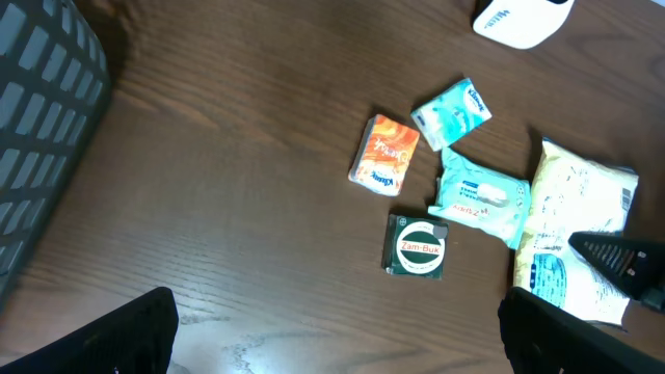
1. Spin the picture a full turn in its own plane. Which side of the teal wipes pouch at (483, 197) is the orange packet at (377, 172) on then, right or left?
Left
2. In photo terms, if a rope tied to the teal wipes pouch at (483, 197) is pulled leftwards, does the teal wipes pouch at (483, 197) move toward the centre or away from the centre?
Toward the centre
